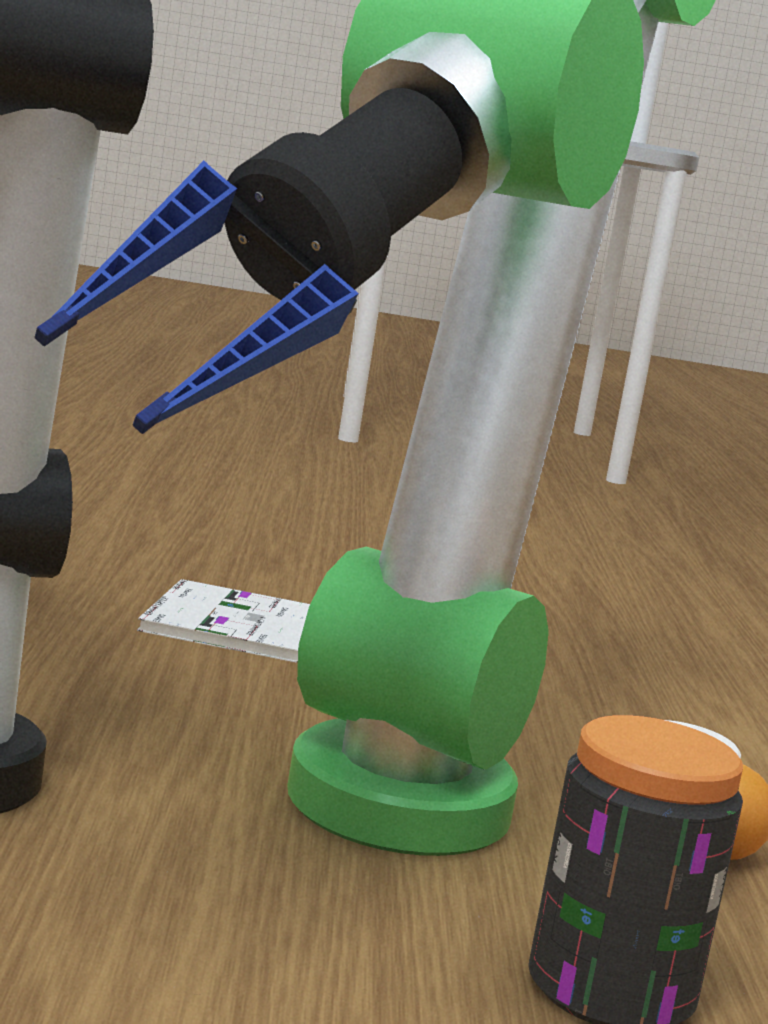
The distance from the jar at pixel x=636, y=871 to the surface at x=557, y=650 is 648 millimetres.
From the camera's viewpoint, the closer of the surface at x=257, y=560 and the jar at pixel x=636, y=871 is the jar at pixel x=636, y=871.
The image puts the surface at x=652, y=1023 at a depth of 802 millimetres.
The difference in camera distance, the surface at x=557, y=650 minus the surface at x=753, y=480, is -1036 millimetres.
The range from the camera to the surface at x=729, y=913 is 959 millimetres.
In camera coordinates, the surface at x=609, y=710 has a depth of 1289 millimetres.
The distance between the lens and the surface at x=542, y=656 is 1024 millimetres.
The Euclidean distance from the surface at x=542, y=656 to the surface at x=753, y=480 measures 1518 millimetres.
